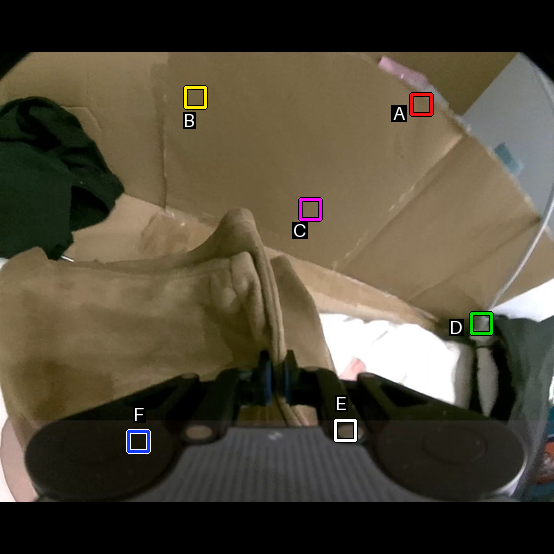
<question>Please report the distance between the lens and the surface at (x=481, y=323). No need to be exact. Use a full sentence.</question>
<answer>In this image, the depth of the surface at (x=481, y=323) is roughly 28 cm.</answer>
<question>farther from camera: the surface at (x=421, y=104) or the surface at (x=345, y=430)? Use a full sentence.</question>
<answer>Of the two, the surface at (x=421, y=104) and the surface at (x=345, y=430), the farther is the surface at (x=421, y=104).</answer>
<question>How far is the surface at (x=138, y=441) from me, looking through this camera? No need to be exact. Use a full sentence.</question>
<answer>The scene depth at the surface at (x=138, y=441) is 5 cm.</answer>
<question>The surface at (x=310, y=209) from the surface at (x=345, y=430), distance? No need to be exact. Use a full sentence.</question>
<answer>Between the surface at (x=310, y=209) and the surface at (x=345, y=430), the distance is 21 cm.</answer>
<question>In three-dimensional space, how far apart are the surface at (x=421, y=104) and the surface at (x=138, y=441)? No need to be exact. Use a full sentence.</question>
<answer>The surface at (x=138, y=441) lies at a distance from the surface at (x=421, y=104) of about 22 cm.</answer>
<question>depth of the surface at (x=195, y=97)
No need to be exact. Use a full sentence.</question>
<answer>The distance from the camera to the surface at (x=195, y=97) is 15 cm.</answer>
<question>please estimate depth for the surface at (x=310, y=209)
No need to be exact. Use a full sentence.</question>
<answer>The depth of the surface at (x=310, y=209) is 23 cm.</answer>
